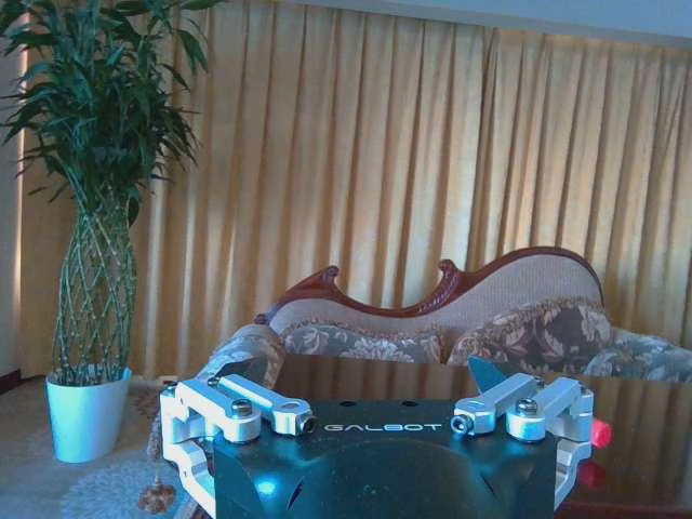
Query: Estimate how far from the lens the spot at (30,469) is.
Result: It's 173cm away.
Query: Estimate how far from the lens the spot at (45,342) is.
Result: It's 250cm away.
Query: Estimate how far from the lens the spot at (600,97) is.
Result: It's 262cm away.
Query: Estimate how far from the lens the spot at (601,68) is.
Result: It's 261cm away.
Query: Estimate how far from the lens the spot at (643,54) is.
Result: It's 262cm away.
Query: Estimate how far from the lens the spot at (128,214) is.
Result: It's 197cm away.
